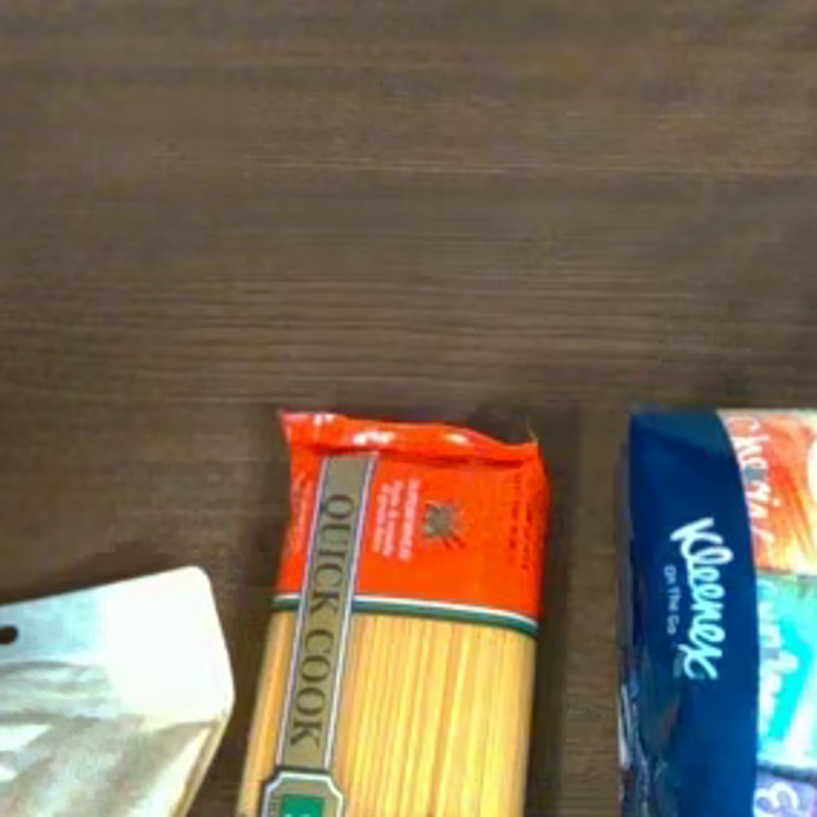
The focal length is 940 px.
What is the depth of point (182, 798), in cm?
27.9
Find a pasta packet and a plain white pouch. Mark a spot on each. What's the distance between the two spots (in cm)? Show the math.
Pasta packet: pixel (381, 801), depth ~ 26.4 cm
Plain white pouch: pixel (35, 709), depth ~ 28.9 cm
Offset across the image ~ 11.2 cm
Depth offset = 28.9 - 26.4 = 2.5 cm
Distance = sqrt(offset across the image**2 + depth offset**2) = sqrt(11.2**2 + 2.5**2) = 11.5 cm
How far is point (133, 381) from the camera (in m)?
0.360
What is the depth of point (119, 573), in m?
0.331
